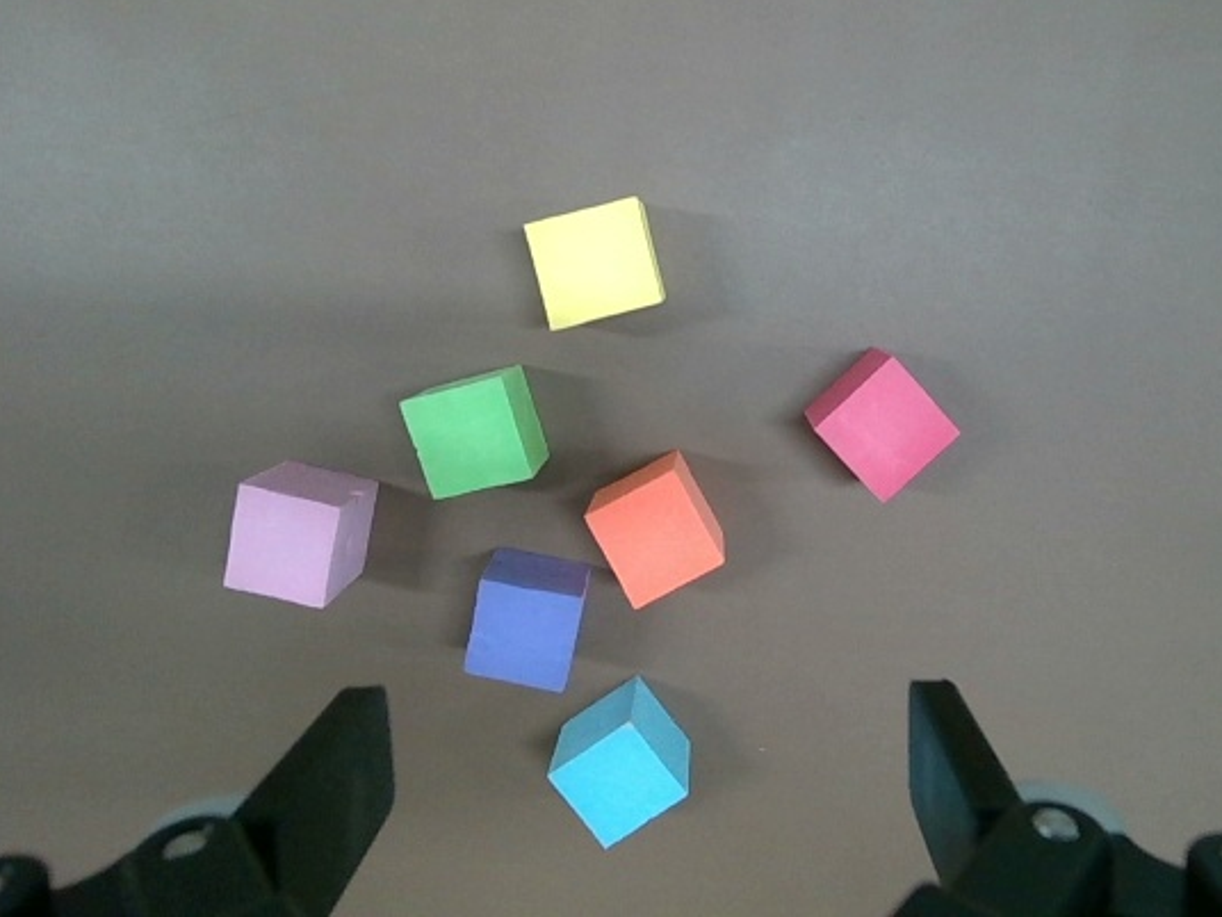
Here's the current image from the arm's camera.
With the gripper opened to 0.1 m, will the yellow block @ (596, 265) fit between the fingers? Return JSON. -> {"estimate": true}
Any idea how wide the pink block @ (302, 516) is (m)? Roughly is fine. Return JSON. -> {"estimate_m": 0.08}
Checking: how far is the red block @ (655, 530) from my camera right now (m)? Roughly is fine. Return JSON. -> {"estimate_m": 0.50}
Give the depth of the pink block @ (302, 516) relative to the camera. In m, please. Roughly is fine. Return JSON. -> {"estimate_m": 0.49}
